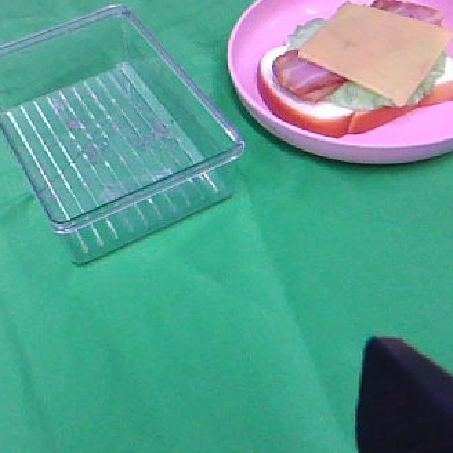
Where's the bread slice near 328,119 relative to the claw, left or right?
Right.

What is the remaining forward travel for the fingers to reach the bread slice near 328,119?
36.5 centimeters.

